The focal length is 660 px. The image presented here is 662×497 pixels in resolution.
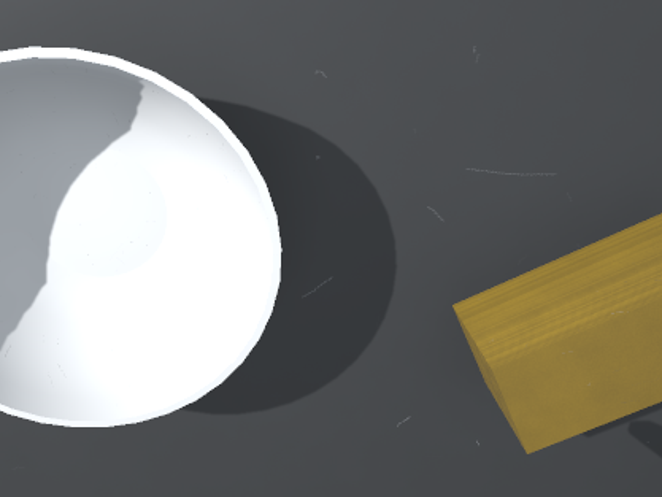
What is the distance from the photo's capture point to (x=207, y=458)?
0.324 m

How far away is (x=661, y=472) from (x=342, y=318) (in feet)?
0.664

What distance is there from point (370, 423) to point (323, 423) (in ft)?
0.078

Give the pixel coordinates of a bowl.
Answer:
(67,237)

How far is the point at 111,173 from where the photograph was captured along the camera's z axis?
0.829 ft

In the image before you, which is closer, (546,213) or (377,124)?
(377,124)

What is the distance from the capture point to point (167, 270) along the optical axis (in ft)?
0.894

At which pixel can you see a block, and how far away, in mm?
[611, 329], 261 mm

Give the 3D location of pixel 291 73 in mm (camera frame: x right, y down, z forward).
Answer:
(-15, -66, 251)

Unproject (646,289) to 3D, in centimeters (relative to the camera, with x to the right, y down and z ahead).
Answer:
(11.9, 1.6, 26.4)

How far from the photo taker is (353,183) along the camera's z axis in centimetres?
27.4

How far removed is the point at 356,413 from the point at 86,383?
0.132m

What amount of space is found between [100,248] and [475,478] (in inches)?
8.93

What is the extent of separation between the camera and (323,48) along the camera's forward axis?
0.249 m

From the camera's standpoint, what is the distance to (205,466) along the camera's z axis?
0.326 m

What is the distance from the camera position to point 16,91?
0.717 ft

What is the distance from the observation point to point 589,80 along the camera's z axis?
27.0 centimetres
